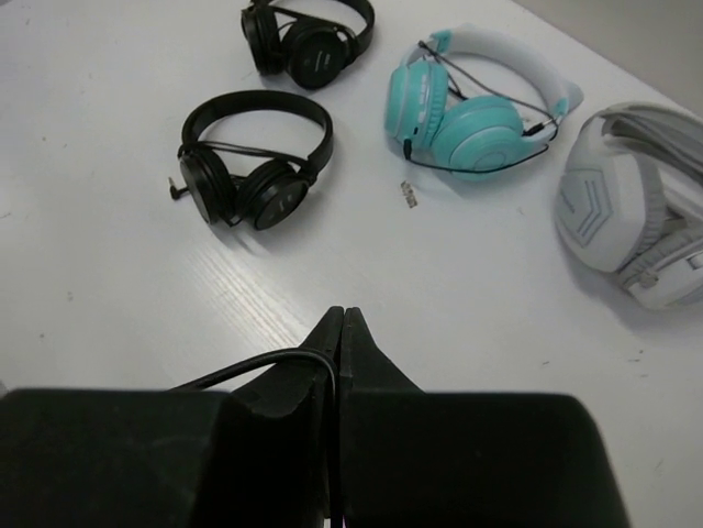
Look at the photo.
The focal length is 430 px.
Would you need to add to the headband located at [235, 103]'s x-coordinate to reach the centre's x?
=> yes
Splitting the image down the middle, would the right piece hold less or more of the headband than the left piece?
=> less
